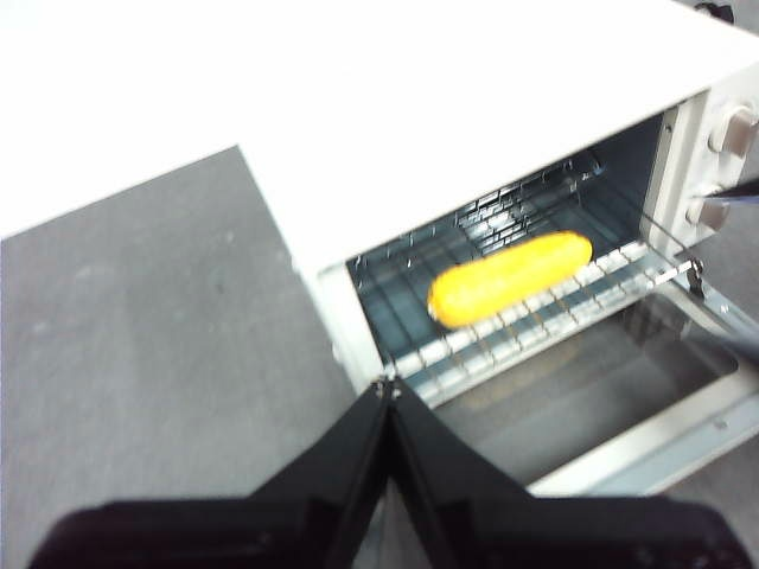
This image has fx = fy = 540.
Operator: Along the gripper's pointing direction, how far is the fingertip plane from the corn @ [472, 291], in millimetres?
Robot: 267mm
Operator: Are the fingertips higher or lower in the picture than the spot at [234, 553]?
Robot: higher
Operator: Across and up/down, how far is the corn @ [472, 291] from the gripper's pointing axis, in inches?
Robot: right 2.4in and down 2.9in
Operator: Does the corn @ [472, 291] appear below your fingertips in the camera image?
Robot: no
